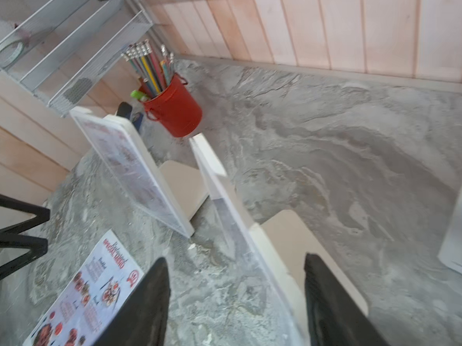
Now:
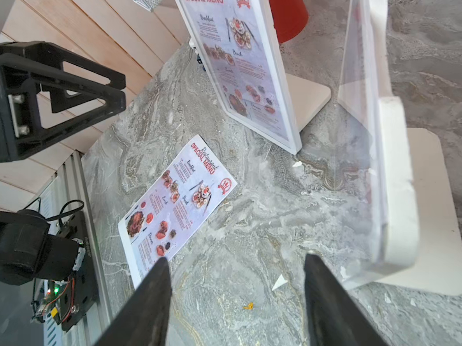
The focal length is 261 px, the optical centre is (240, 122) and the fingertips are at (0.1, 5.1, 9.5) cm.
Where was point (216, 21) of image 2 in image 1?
[109, 143]
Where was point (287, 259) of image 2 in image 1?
[182, 339]
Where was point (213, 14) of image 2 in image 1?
[106, 138]
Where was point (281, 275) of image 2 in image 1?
out of view
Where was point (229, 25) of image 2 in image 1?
[118, 148]
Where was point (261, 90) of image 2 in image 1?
[153, 192]
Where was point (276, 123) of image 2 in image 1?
[170, 215]
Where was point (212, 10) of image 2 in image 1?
[104, 136]
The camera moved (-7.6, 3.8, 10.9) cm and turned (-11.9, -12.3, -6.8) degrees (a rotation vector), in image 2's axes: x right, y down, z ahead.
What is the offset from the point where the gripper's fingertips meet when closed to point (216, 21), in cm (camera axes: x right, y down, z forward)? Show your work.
In image 1: (109, 143)
Lens distortion: small, but non-square pixels can throw off triangulation
Depth ≈ 30.2 cm
Right of the camera ≈ -2.7 cm
Down from the camera ≈ -11.0 cm
Offset = (right, down, depth) - fingertips = (-2.7, -11.0, 30.2) - (0.1, 5.1, 9.5) = (-2.8, -16.1, 20.7) cm
Between the fingers? no
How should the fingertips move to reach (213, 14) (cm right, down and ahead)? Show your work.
In image 1: (106, 138)
Lens distortion: small, but non-square pixels can throw off triangulation
Depth ≈ 30.1 cm
Right of the camera ≈ -3.1 cm
Down from the camera ≈ -11.6 cm
Offset = (right, down, depth) - fingertips = (-3.1, -11.6, 30.1) - (0.1, 5.1, 9.5) = (-3.2, -16.7, 20.6) cm
Between the fingers? no
